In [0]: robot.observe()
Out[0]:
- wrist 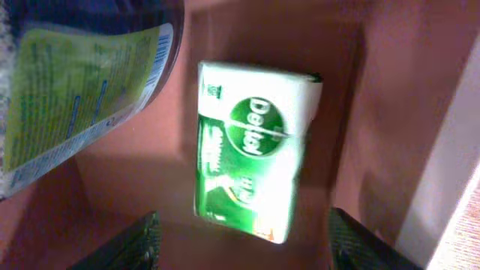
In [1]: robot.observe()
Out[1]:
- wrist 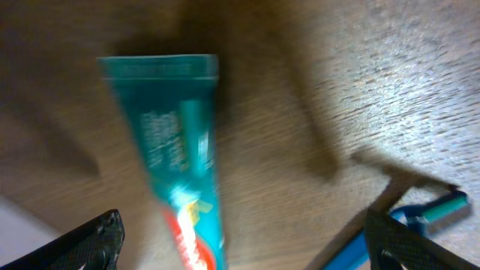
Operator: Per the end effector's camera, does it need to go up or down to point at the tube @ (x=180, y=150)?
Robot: Up
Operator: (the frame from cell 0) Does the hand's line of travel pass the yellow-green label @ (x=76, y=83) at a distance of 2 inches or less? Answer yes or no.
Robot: No
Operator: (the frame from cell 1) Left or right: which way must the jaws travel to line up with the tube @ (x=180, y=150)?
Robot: Left
